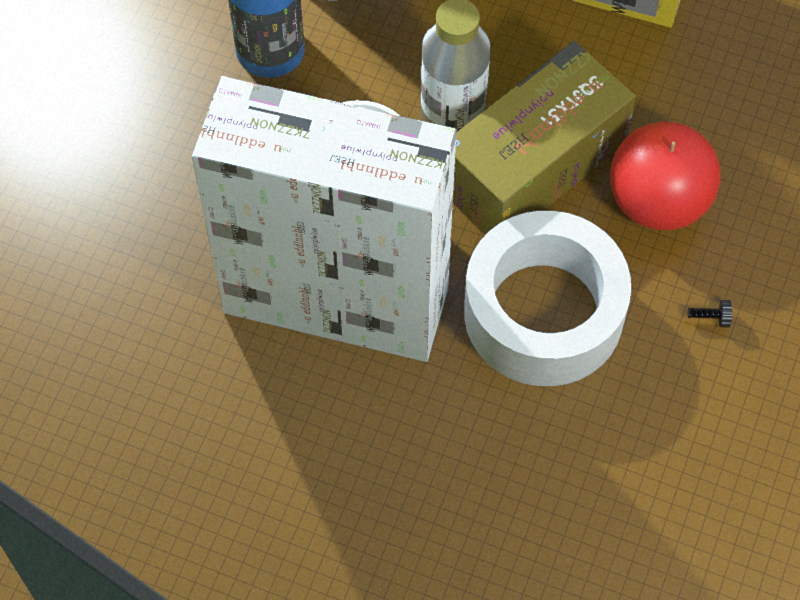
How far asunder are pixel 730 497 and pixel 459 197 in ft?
0.941

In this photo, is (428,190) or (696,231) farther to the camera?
(696,231)

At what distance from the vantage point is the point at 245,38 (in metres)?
1.351

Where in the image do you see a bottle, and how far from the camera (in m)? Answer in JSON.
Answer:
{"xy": [454, 66], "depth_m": 1.285}

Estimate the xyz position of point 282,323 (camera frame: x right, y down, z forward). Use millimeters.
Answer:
(-83, 17, 1294)

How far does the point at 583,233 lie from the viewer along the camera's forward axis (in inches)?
50.34

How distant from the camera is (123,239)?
1.331m

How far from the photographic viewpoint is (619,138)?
134.7 centimetres

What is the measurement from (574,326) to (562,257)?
0.050 meters

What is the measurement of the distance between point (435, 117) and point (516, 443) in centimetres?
25.3

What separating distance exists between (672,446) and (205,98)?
43.5 centimetres

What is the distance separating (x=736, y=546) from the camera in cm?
123.0

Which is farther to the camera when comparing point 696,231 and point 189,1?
point 189,1

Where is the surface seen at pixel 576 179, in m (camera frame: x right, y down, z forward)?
(0.129, -0.088, 1.344)

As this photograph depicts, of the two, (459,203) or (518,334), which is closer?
(518,334)

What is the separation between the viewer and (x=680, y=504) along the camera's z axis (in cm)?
124.3

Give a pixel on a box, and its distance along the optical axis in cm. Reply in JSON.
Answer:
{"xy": [327, 216], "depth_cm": 113.0}

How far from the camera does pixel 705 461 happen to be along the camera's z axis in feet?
4.123

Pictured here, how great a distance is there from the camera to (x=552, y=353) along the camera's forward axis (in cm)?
123.9
